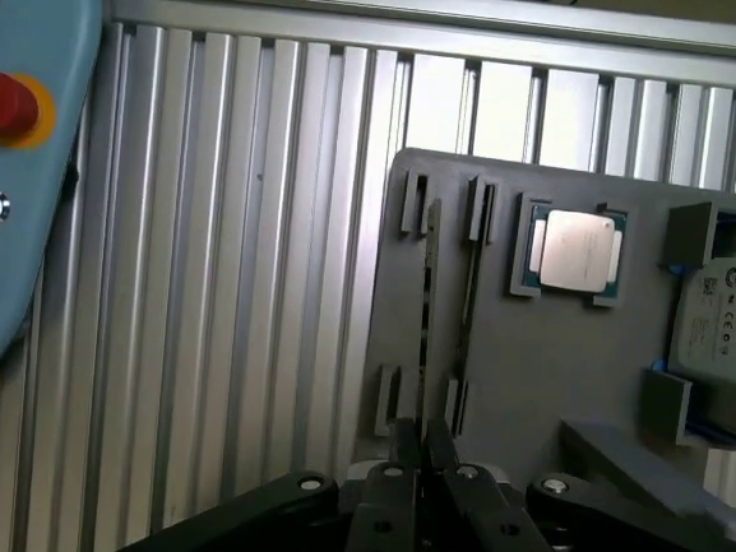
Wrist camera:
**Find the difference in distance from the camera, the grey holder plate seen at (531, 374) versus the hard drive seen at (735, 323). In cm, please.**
Around 5.2 centimetres.

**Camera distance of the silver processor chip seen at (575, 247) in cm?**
Around 27.2 centimetres.

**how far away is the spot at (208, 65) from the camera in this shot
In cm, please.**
Around 29.4 centimetres.

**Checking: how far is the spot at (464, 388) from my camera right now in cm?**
Around 26.8 centimetres.

